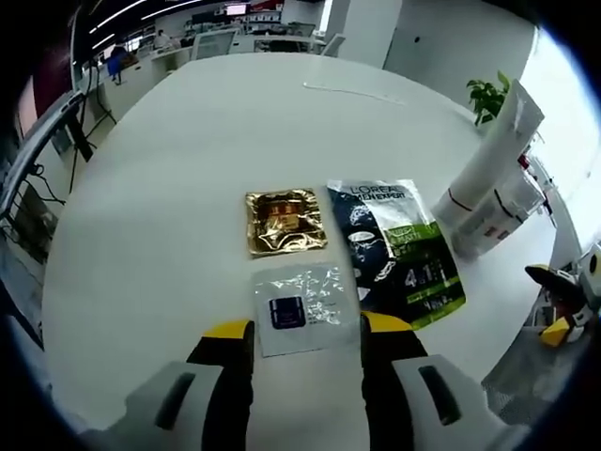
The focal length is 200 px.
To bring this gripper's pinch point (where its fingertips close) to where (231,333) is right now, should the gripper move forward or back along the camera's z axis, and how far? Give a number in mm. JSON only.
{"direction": "back", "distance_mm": 41}

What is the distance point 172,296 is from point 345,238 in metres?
0.150

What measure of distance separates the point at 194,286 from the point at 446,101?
1.294m

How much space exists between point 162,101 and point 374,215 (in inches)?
19.20

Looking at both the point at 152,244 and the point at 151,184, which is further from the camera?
the point at 151,184

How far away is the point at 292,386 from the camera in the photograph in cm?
10.2

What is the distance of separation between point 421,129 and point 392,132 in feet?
0.412

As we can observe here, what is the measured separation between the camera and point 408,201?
8.09 inches

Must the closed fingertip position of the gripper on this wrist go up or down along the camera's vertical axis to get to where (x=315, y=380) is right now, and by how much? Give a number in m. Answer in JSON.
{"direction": "down", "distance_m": 0.056}

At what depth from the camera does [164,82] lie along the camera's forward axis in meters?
0.399

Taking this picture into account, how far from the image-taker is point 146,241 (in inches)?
5.47

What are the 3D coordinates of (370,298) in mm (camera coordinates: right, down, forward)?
(51, 56, 141)

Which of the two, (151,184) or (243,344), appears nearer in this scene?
(243,344)

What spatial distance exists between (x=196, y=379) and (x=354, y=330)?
11.4cm

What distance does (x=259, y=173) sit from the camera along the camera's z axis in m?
0.198

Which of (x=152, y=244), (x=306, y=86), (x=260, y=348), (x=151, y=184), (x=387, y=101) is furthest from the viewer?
(x=387, y=101)

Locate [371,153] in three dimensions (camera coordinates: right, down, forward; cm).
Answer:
(9.1, -9.7, 24.6)

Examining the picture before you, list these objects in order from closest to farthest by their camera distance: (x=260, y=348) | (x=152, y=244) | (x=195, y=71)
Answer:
(x=260, y=348), (x=152, y=244), (x=195, y=71)

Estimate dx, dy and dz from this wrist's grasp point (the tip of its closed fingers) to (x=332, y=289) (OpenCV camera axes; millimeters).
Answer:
(24, -2, 20)

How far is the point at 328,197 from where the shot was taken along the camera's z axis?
7.54 inches

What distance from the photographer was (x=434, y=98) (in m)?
0.665

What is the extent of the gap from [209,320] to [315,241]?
104 mm

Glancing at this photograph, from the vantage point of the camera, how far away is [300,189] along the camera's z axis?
0.631 feet

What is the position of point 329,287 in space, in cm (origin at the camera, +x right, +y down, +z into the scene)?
(1.9, 4.7, 14.5)

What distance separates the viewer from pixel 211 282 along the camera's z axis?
0.438 feet

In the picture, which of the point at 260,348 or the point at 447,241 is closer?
the point at 260,348

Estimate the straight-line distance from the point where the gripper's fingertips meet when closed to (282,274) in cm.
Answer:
2.9
